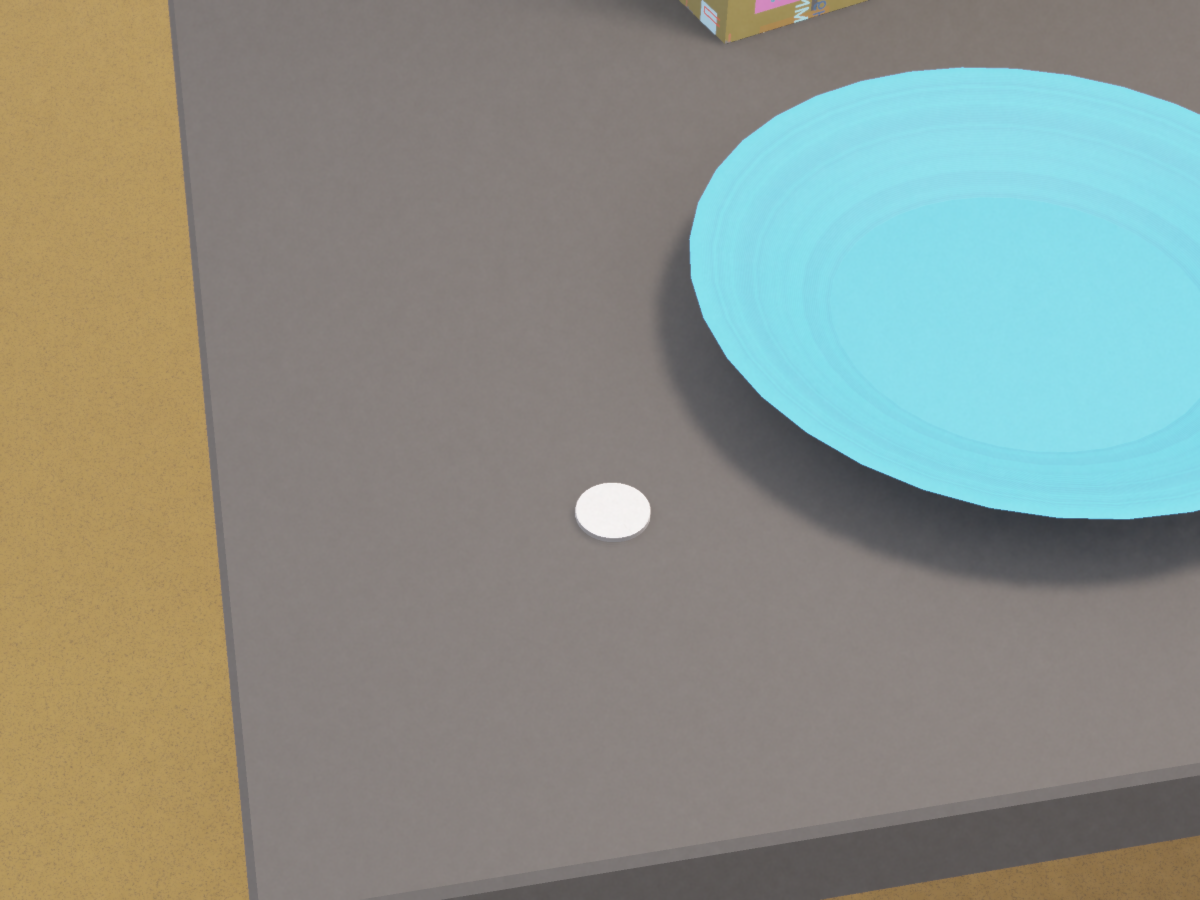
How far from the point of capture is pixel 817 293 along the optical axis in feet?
1.792

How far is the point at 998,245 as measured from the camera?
56.6cm

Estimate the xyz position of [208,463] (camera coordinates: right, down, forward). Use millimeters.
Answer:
(-331, 11, 1658)

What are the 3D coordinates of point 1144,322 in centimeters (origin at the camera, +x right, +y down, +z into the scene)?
(15.1, -3.5, 54.3)

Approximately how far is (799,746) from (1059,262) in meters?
0.189

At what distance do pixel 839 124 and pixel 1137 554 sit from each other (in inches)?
6.55

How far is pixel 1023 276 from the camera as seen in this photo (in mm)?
556

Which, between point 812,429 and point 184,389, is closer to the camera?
point 812,429

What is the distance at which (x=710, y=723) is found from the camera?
448mm

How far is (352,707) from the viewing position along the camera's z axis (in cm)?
44.9

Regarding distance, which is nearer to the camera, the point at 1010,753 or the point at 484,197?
the point at 1010,753

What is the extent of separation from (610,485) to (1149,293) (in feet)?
0.557

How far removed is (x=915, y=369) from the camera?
1.731 ft

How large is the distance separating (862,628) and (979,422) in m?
0.076

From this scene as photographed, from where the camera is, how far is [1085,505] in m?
0.470

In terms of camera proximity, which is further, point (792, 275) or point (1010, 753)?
point (792, 275)

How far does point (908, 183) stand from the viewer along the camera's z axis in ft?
1.902

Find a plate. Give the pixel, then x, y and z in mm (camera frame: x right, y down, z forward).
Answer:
(973, 285), at (105, -46, 553)
